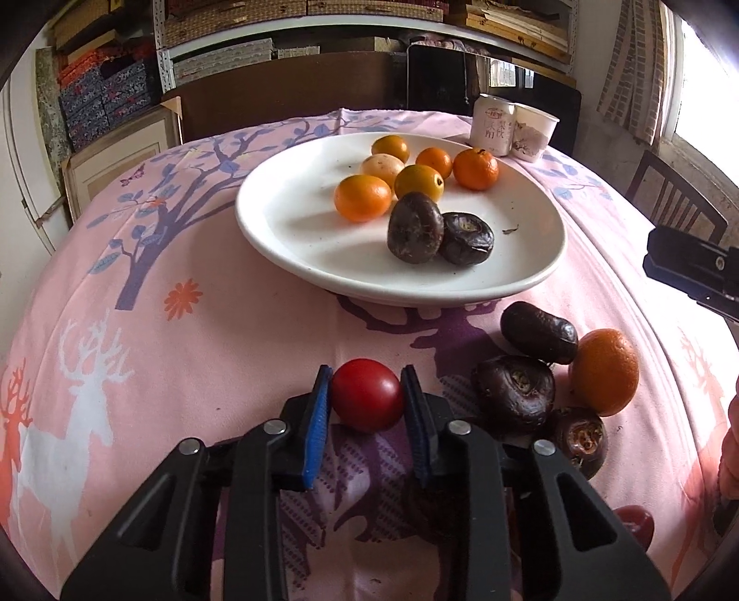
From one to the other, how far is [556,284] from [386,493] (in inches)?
7.16

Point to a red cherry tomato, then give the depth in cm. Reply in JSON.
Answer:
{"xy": [367, 401], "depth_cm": 10.1}

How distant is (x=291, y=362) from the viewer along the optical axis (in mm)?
138

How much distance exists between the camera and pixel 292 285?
170 millimetres

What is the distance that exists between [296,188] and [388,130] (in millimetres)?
243

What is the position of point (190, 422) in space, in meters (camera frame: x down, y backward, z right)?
(0.059, -0.113, -0.087)

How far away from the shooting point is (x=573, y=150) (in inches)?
40.01

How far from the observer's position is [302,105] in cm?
84.3

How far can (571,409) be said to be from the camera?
0.336 ft

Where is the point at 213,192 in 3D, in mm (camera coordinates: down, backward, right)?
(-119, -256, -163)

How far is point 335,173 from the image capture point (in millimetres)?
262

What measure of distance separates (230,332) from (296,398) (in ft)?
0.24

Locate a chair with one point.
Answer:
[670, 199]

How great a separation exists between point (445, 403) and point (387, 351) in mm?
53

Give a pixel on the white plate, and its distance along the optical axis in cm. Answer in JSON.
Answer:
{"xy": [286, 217], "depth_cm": 20.4}

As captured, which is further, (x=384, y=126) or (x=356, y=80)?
(x=356, y=80)

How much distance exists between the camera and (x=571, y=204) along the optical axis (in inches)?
10.22

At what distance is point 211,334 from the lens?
0.481ft

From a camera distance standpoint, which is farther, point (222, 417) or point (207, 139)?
point (207, 139)

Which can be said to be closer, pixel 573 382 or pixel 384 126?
pixel 573 382
